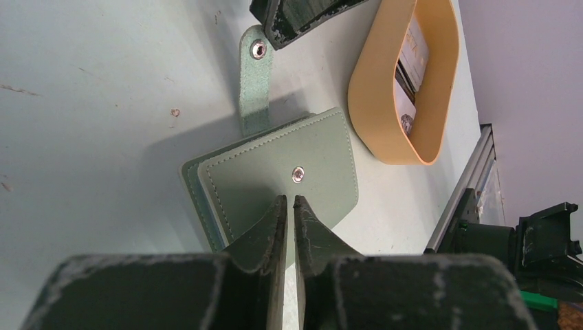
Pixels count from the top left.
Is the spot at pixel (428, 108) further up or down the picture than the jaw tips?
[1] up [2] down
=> 1
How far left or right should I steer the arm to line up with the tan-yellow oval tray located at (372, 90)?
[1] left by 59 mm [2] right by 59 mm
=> 2
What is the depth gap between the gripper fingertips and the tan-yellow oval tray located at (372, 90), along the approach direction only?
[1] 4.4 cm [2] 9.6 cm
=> 2
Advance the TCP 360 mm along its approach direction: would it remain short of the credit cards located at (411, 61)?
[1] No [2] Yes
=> 1
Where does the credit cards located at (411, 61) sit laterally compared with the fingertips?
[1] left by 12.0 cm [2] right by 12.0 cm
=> 2
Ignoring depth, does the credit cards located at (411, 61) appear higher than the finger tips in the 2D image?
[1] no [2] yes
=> 2
